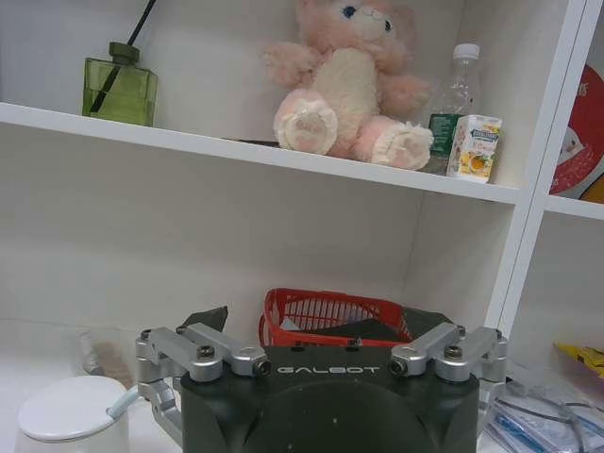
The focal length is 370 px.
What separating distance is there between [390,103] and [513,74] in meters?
0.154

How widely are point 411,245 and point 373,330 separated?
169 millimetres

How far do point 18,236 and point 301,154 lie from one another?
515mm

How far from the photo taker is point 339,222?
64.8 centimetres

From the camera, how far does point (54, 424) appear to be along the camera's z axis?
29.6 cm

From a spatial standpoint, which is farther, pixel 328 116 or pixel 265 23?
pixel 265 23

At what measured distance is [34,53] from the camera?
0.547 meters

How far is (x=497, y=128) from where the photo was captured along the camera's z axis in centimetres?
44.1

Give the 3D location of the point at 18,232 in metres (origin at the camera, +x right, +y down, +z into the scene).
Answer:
(-0.455, 0.005, 0.597)

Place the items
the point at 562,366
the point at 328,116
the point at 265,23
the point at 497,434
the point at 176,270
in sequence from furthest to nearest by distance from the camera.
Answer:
the point at 562,366, the point at 176,270, the point at 265,23, the point at 497,434, the point at 328,116

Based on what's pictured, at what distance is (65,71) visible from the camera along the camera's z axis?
55.7 centimetres

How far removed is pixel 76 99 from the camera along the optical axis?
0.567 meters

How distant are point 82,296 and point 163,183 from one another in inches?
9.50

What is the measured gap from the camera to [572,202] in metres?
0.429

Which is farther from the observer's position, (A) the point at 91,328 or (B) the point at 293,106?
(A) the point at 91,328

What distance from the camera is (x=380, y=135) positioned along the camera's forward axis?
0.446 m

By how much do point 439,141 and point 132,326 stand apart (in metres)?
0.579

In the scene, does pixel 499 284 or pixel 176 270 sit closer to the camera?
pixel 499 284

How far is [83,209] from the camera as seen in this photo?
1.970 ft

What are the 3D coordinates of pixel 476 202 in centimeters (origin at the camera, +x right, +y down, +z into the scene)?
(24.1, -3.7, 49.6)

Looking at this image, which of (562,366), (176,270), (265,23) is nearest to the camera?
(265,23)

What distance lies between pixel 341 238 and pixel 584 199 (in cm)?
42.1

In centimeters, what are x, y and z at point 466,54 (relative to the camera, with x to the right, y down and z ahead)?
(22.3, -23.2, 48.4)
